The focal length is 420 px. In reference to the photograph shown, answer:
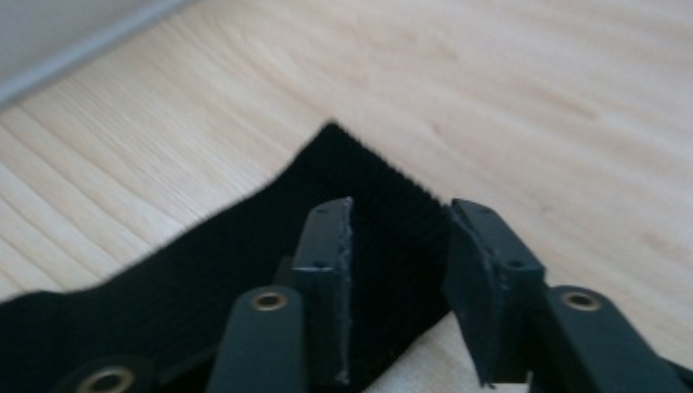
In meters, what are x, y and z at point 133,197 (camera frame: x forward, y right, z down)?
(0.160, -0.080, 0.000)

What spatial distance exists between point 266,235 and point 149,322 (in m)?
0.042

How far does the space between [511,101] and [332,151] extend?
0.088 metres

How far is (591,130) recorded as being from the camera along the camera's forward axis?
0.177 m

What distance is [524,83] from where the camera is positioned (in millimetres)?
197

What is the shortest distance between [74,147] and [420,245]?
149mm

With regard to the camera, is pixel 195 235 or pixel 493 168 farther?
pixel 493 168

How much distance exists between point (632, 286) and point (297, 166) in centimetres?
12.5

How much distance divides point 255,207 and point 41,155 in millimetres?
98

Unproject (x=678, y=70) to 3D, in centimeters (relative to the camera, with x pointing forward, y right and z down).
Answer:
(20.2, 16.6, -6.3)

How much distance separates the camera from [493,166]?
0.543ft

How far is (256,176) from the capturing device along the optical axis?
0.543 ft

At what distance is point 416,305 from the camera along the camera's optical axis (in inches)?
4.29

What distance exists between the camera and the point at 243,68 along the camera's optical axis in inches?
8.20

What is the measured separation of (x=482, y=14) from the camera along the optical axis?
0.235 meters

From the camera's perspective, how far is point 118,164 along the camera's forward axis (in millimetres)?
171

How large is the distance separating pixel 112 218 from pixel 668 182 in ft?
0.697

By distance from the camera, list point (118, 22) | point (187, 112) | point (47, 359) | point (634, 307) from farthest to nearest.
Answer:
point (118, 22), point (187, 112), point (634, 307), point (47, 359)

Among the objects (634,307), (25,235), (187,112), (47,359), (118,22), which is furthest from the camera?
(118,22)

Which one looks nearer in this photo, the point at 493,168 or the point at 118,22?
the point at 493,168

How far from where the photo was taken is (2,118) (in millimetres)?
190

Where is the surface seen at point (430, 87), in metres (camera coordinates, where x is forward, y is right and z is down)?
(0.196, 0.039, -0.051)
